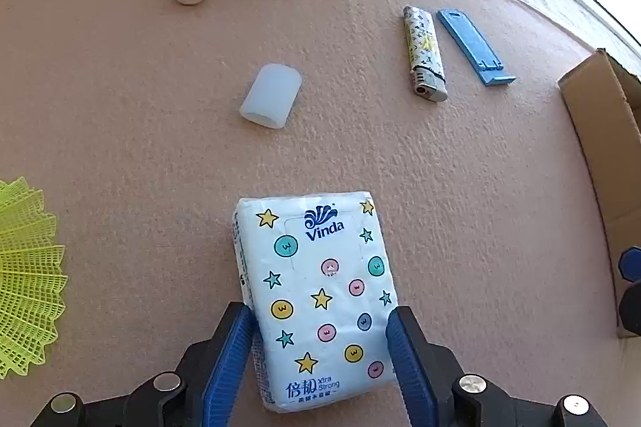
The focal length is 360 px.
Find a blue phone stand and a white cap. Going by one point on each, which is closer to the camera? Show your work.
Blue phone stand: pixel (475, 47), depth ≈ 24.4 cm
White cap: pixel (271, 96), depth ≈ 15.8 cm
Comparison: 15.8 < 24.4
Answer: white cap
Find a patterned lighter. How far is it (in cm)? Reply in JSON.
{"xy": [425, 56], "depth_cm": 20.7}
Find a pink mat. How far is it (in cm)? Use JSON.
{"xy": [112, 109], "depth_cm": 14.2}
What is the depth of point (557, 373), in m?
0.179
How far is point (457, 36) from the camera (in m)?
0.241
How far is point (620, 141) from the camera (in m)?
0.222
